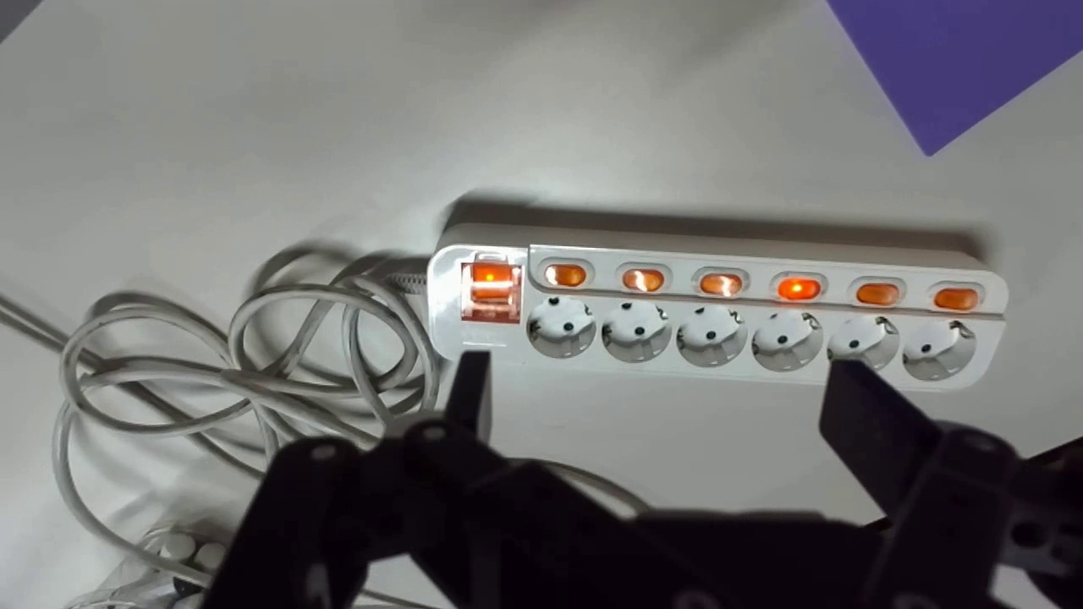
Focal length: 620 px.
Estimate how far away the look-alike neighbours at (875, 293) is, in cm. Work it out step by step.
Real size ≈ 2.3 cm
Edge pixels: (855, 292), (900, 295)
Size in the image = √((900 − 855)² + (295 − 292)²) = 45 px
Distance from the camera = focal length × real size / size in the image = 620 × 2.3 / 45 = 31.7 cm
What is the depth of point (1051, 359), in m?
0.392
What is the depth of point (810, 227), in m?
0.358
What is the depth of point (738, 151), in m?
0.340
